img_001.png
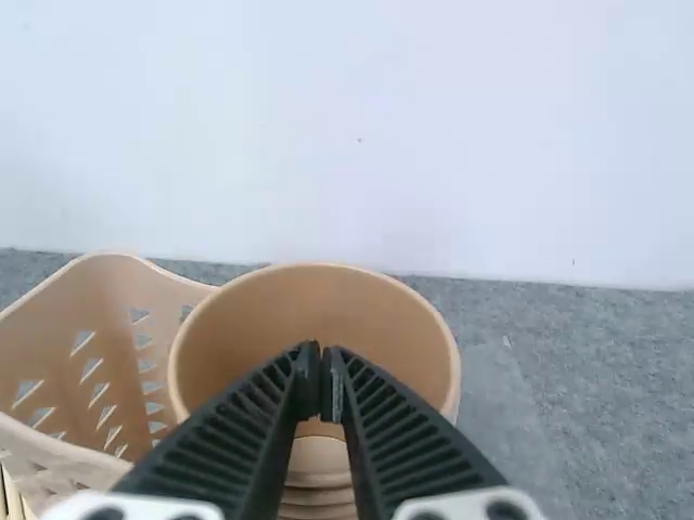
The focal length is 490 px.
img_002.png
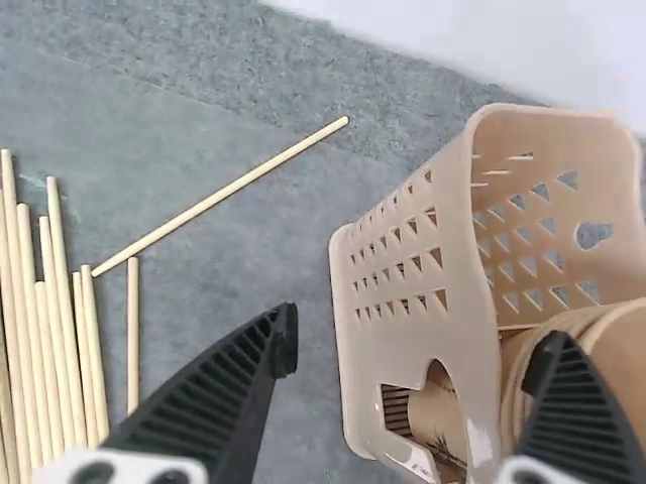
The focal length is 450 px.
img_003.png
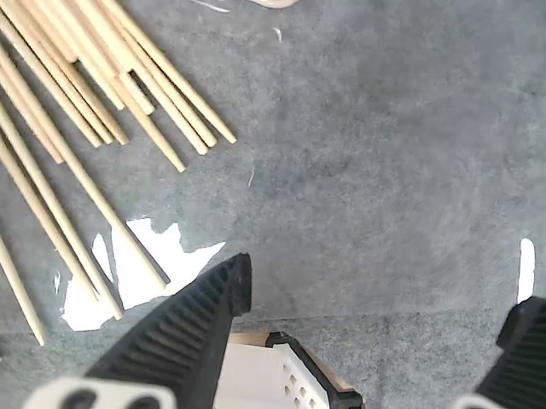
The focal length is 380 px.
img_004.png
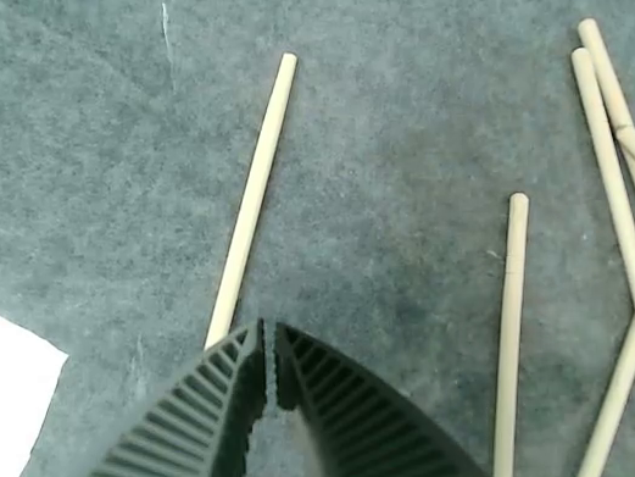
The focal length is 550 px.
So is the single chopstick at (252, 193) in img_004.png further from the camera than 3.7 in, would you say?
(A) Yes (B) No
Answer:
A
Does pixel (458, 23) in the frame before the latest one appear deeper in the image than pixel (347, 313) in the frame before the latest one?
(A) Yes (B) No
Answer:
B
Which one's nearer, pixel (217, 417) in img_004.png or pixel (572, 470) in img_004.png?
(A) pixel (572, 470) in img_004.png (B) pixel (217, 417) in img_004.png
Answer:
B
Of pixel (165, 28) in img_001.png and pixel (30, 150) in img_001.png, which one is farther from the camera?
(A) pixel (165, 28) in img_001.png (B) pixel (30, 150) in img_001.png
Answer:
B
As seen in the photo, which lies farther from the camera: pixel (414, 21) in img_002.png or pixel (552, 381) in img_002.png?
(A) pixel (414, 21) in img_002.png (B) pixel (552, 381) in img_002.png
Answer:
A
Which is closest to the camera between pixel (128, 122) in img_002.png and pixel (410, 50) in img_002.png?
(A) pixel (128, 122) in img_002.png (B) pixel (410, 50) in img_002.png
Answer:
A
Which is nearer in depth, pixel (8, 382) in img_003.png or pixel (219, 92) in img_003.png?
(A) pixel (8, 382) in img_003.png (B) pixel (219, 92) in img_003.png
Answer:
B
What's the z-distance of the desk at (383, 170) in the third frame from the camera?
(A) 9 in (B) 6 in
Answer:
A
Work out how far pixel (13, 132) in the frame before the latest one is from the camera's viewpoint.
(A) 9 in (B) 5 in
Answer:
A
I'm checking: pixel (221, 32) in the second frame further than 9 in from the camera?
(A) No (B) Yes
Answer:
B
